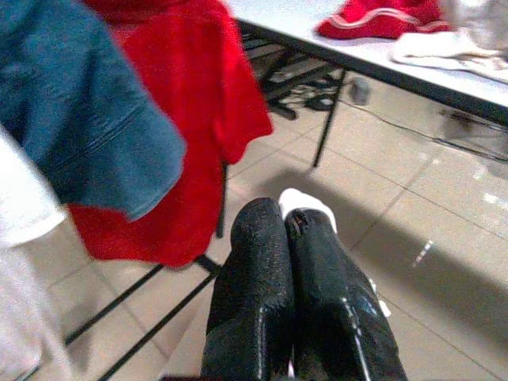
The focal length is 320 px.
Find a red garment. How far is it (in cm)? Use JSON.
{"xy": [386, 19], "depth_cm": 51.4}
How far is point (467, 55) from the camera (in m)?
0.446
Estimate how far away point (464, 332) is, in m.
0.881
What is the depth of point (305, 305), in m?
0.061
